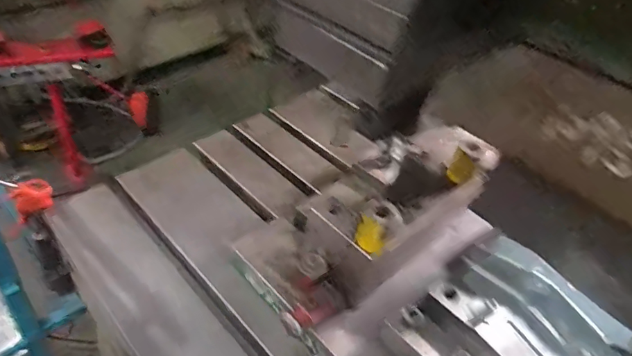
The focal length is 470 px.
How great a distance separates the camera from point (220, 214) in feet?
2.41

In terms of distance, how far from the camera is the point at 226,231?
0.73 m

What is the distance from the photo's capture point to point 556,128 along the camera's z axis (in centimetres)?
35.5

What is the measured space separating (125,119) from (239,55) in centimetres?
70.0

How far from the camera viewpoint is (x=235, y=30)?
2388mm

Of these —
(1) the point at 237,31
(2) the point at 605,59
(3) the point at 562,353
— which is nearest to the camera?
(2) the point at 605,59

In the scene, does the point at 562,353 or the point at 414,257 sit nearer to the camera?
the point at 562,353

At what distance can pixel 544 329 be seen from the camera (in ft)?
1.96

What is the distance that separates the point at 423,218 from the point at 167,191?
399 mm

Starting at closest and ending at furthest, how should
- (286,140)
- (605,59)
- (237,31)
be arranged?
(605,59)
(286,140)
(237,31)

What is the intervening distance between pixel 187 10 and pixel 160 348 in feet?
6.09

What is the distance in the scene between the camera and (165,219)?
73.5 centimetres

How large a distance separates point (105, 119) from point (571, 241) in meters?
2.17

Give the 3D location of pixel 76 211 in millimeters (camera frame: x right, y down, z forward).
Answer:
(-394, 55, 723)

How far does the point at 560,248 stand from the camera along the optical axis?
17.72 inches

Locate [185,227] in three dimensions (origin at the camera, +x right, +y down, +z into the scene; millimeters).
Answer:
(-212, 81, 734)

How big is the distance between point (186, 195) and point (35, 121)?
1.57m

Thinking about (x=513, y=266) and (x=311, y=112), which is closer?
(x=513, y=266)

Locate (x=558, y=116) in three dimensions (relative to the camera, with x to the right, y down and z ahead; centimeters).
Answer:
(16.5, -4.3, 34.9)

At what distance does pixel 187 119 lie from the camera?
7.319 ft

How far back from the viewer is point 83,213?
72.6 cm

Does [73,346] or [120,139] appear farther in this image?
[120,139]

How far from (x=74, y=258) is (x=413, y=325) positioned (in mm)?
521
